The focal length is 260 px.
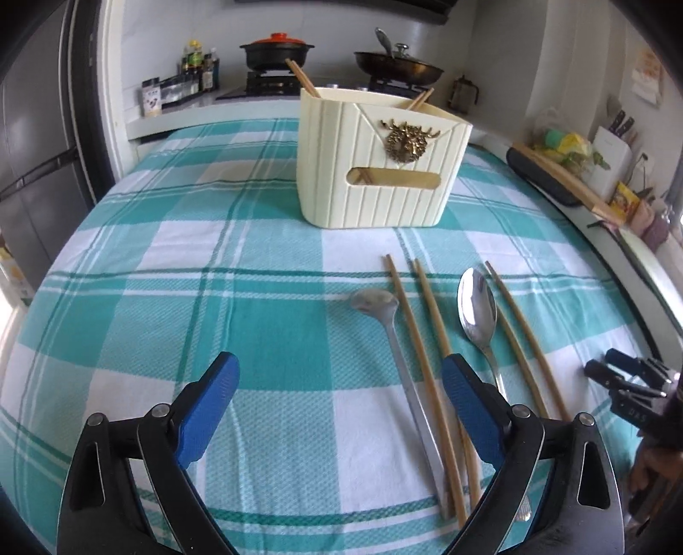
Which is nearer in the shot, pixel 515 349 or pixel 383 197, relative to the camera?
pixel 515 349

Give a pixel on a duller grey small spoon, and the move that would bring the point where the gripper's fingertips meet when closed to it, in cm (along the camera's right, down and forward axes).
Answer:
(386, 316), offset (3.3, -1.1, 5.2)

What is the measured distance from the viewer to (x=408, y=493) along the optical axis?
10.7 centimetres

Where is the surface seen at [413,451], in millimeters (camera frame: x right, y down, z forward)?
(43, 97, 125)

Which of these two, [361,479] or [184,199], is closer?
[361,479]

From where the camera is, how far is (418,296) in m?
0.209

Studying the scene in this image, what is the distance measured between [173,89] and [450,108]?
44.42 inches

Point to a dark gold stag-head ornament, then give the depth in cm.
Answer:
(407, 139), 19.5 cm

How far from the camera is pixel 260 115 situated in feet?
1.723

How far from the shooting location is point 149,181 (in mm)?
312

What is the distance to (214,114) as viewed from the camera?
49.5 cm

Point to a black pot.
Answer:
[277,53]

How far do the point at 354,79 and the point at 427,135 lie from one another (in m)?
1.058

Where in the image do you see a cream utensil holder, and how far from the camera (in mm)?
(375, 170), 218 mm

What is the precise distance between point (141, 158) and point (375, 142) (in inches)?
28.00

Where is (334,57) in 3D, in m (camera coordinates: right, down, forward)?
(-0.018, -0.972, 0.829)

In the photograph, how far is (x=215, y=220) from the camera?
250 millimetres

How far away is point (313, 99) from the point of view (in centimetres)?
17.4

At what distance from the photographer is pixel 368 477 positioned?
0.375ft

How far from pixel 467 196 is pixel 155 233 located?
0.428m

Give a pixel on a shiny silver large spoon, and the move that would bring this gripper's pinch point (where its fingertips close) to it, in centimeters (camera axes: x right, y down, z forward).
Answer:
(476, 310), offset (10.8, -1.3, 5.6)

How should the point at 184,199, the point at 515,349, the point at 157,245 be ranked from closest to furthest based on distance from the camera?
the point at 515,349 → the point at 157,245 → the point at 184,199
